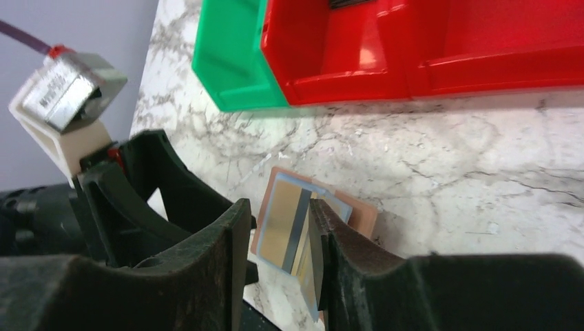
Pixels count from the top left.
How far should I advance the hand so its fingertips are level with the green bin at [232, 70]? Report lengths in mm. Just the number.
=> 249
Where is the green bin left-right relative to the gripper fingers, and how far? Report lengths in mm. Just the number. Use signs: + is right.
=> -67
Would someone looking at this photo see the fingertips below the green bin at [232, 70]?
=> yes
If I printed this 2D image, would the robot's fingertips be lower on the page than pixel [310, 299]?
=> no
